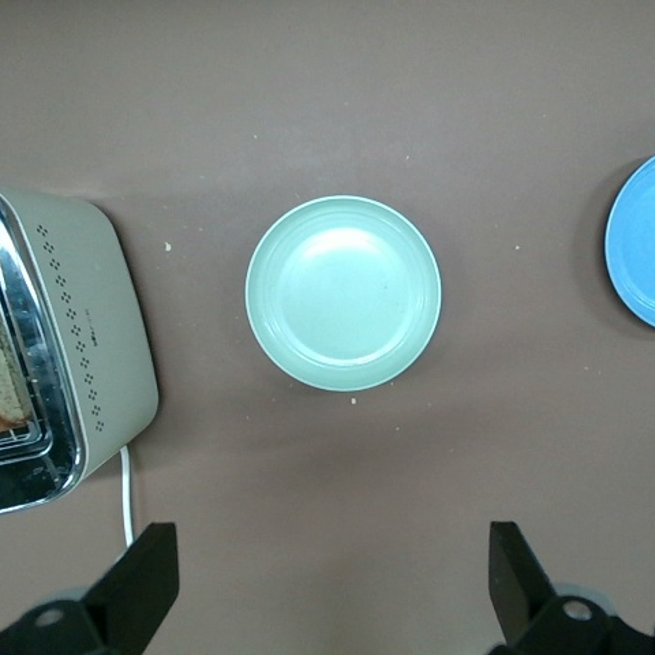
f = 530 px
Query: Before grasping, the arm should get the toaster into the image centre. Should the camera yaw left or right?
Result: left
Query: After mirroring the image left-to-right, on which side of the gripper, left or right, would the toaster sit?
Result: right
